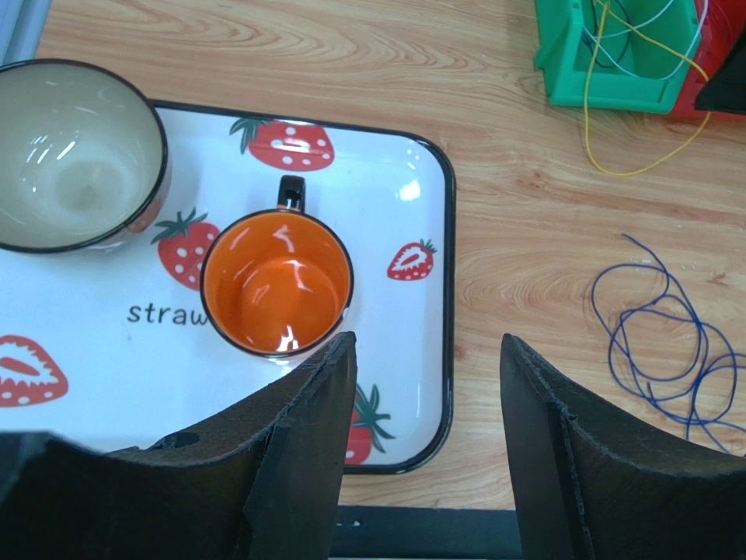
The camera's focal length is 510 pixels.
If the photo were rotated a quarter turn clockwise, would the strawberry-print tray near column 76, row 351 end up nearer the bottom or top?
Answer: top
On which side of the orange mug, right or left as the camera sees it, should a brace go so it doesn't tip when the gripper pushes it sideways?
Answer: left
